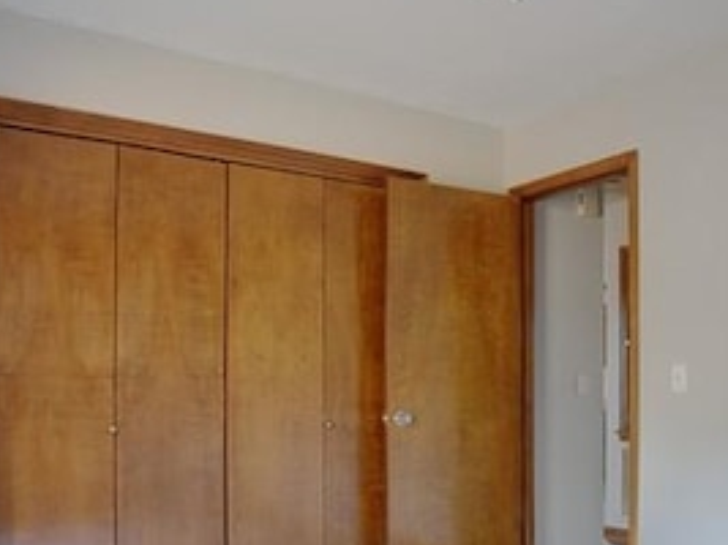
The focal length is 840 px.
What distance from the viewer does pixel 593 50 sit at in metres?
3.54

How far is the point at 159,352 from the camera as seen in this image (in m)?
3.62

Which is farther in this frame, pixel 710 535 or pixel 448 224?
pixel 448 224

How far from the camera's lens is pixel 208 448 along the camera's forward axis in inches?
145

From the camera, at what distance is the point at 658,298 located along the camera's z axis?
3.52 metres

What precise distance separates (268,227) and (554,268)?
1633 mm

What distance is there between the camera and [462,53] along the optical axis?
12.0 feet

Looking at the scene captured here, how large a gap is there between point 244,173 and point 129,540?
164 centimetres

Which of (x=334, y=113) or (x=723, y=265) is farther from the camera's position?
(x=334, y=113)

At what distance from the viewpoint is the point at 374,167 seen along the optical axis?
166 inches

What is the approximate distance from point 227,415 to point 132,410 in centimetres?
39

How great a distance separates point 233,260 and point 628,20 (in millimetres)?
1922

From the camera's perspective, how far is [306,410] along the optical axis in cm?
389

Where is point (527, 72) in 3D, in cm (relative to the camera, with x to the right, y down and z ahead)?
(75, -89, 382)

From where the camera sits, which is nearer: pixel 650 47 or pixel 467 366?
pixel 650 47

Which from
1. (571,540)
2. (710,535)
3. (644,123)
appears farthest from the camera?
(571,540)

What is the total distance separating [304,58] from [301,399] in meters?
1.50

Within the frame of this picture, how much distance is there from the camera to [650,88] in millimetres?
3694

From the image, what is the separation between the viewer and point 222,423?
3.71 metres

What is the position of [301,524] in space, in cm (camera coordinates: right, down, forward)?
(-28, 116, 381)

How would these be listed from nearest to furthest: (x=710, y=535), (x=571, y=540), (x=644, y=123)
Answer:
1. (x=710, y=535)
2. (x=644, y=123)
3. (x=571, y=540)

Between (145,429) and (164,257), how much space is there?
0.72 meters

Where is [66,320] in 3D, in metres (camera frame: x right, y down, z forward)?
(-1.14, 0.21, 3.49)
